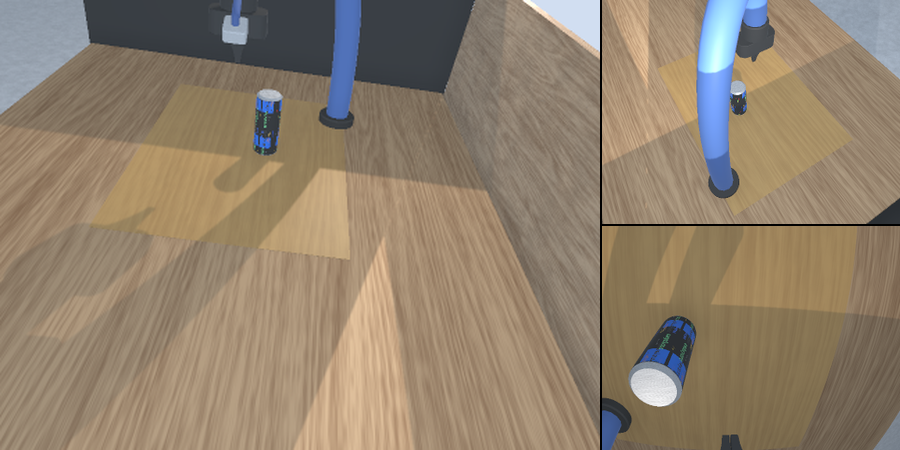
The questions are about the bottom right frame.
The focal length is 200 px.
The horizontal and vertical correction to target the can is 5.4 cm to the left and 1.2 cm up.
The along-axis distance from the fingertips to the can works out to 6.9 cm.
